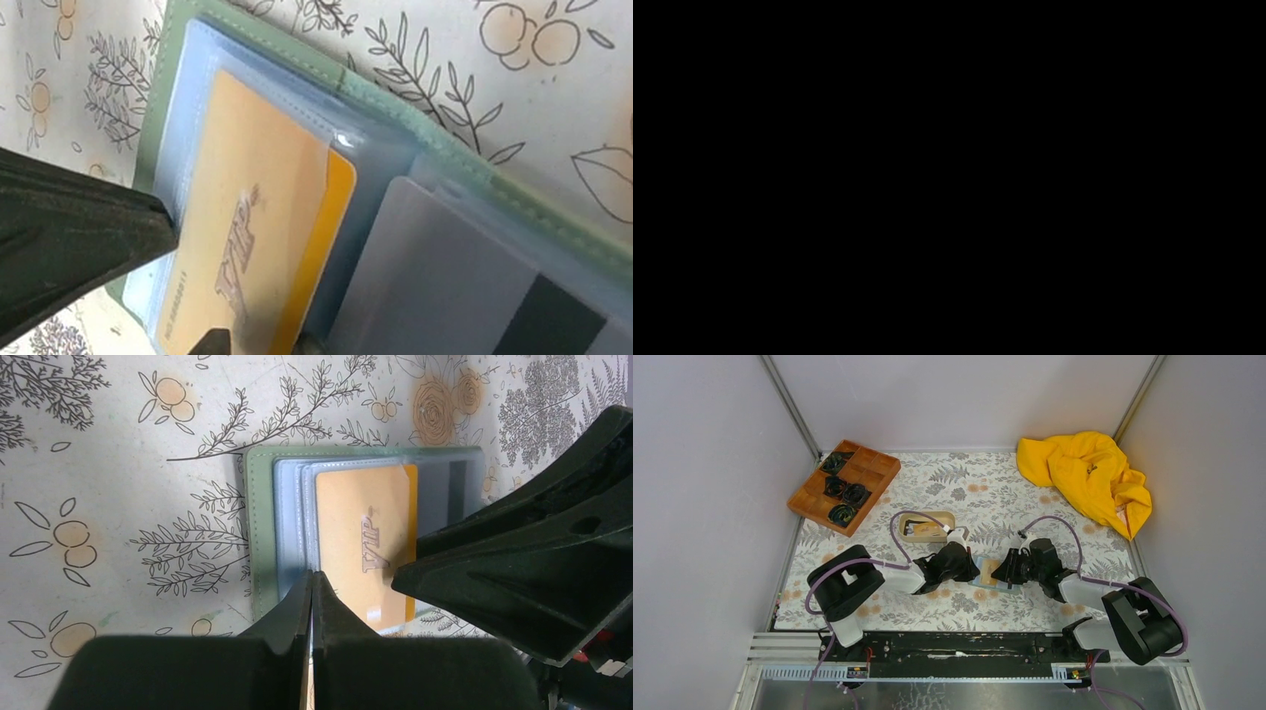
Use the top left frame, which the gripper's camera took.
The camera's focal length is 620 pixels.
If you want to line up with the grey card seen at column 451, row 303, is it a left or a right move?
Right
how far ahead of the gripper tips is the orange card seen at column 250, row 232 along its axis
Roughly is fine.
Approximately 2 cm
